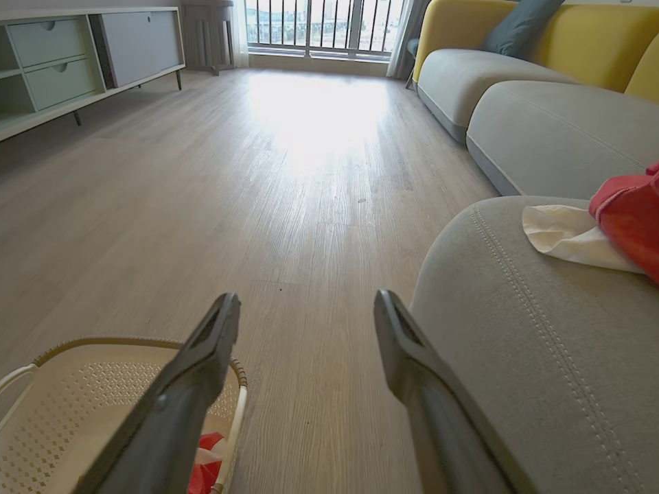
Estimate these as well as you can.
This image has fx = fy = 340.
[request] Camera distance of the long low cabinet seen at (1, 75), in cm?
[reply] It's about 103.4 cm away.
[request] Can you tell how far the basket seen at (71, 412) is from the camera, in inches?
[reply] About 17.7 in from the camera.
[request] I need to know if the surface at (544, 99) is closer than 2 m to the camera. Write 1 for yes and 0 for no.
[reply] 1
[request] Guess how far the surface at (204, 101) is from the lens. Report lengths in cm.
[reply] It's about 218.6 cm away.
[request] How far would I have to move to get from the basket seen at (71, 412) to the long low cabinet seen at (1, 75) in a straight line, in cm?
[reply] ~126.2 cm
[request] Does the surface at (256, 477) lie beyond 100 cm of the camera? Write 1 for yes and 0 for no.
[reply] 0
